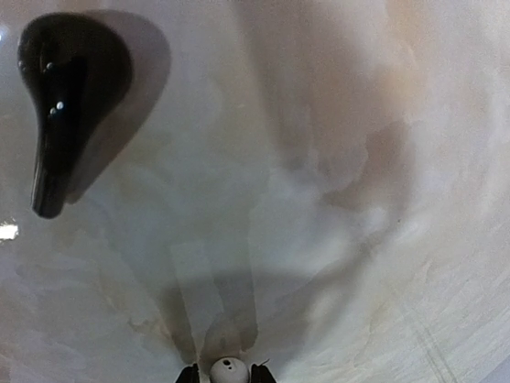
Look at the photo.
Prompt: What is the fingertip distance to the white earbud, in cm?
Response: 1.0

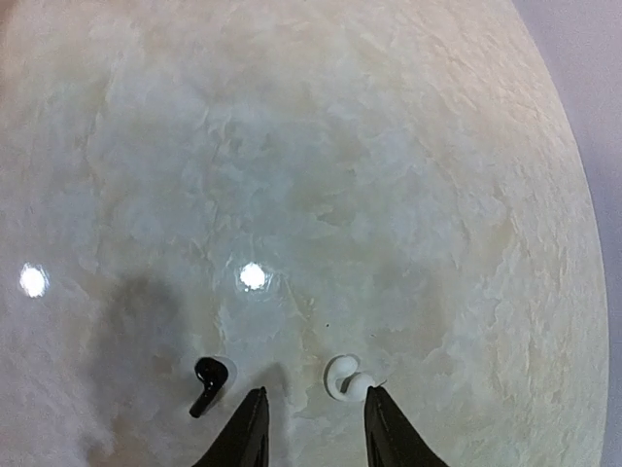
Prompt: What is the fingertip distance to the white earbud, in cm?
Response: 8.5

